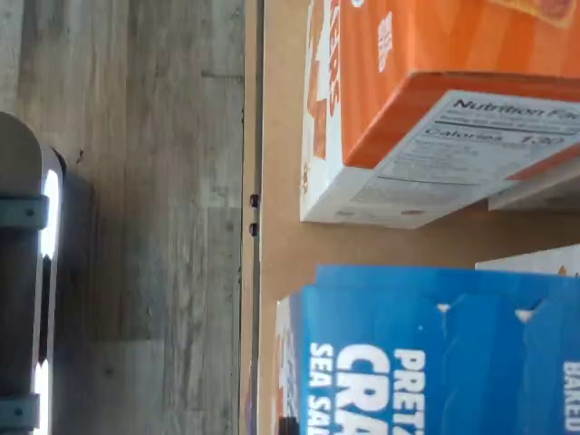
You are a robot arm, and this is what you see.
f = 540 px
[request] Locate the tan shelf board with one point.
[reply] (280, 245)
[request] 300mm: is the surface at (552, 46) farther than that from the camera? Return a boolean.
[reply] False
